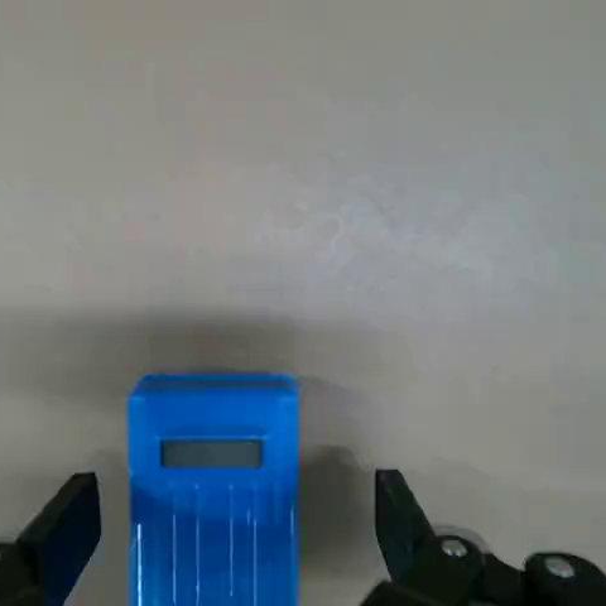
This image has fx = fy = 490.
**Question:** How far should you strafe to line up with the small bright blue eraser block seen at (x=215, y=470)?
**Answer:** Left 7mm

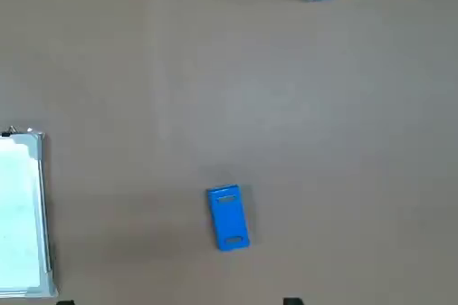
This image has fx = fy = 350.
**Question:** How far should you strafe to line up with the eraser?
**Answer:** Right 52mm

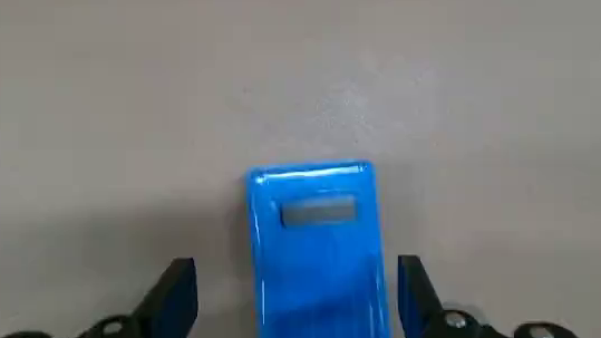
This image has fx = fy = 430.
**Question:** How far should you strafe to line up with the blue eraser seen at (x=320, y=270)?
**Answer:** Right 7mm

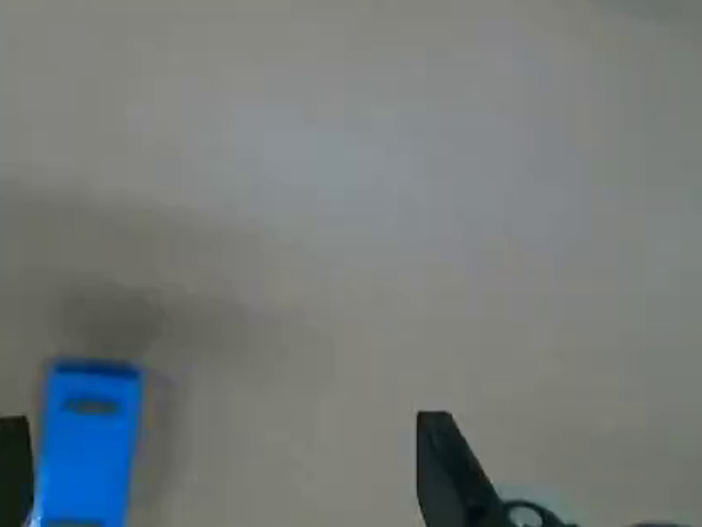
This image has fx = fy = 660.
**Question:** How far should you strafe to line up with the eraser seen at (x=90, y=455)?
**Answer:** Left 96mm

